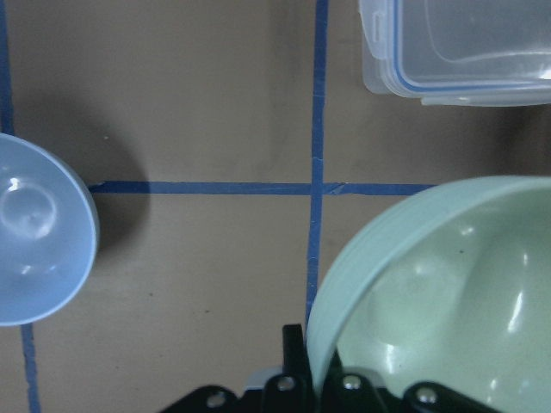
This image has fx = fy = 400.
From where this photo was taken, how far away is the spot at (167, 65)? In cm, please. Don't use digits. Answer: Thirty-one centimetres
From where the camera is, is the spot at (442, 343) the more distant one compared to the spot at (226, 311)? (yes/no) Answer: No
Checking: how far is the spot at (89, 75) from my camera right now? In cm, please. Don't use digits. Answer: Thirty-one centimetres
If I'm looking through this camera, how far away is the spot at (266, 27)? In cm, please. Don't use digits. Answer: Thirty-two centimetres
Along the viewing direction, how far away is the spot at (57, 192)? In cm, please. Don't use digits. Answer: Thirty-one centimetres
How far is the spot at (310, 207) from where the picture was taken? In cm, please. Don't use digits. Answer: Thirty-five centimetres
